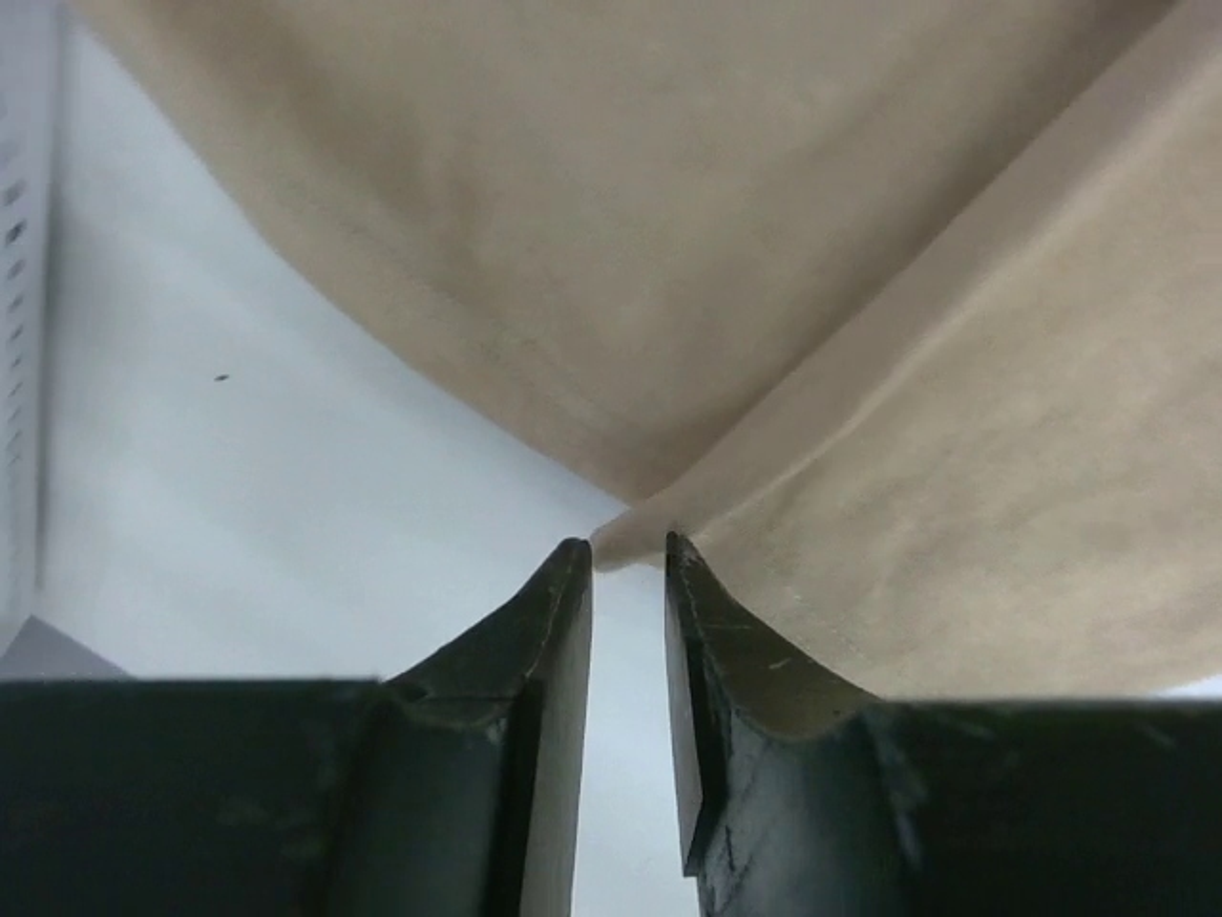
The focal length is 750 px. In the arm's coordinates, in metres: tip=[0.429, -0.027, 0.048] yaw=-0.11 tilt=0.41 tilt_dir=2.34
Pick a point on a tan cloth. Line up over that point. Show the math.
Tan cloth: pixel (846, 281)
Going straight down, the gripper lands at: (653, 500)
Gap right in the picture ≈ 0.033 m
Gap up in the picture ≈ 0.052 m
Picture right, in the arm's axes = (cos(yaw), sin(yaw)) = (cos(-0.11), sin(-0.11)) = (0.994, -0.110)
Picture up, in the arm's axes = (-sin(yaw), cos(yaw)) = (0.110, 0.994)
Move = gap right × picture right + gap up × picture up = 0.033 × (0.994, -0.110) + 0.052 × (0.110, 0.994) = (0.039, 0.048) m
Goal = tip + move = (0.429, -0.027) + (0.039, 0.048) = (0.468, 0.021) m
Distance to move = √(0.039² + 0.048²) = 0.062 m
Lined up already (within 0.02 m)? 0.062 ≥ 0.02, so no
